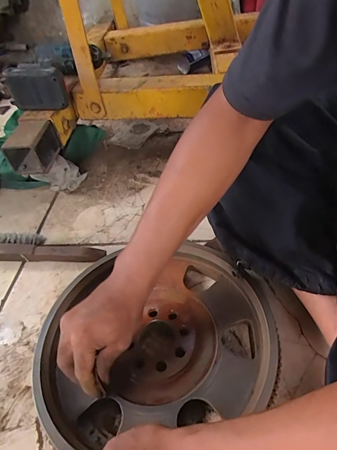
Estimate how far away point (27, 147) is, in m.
0.57
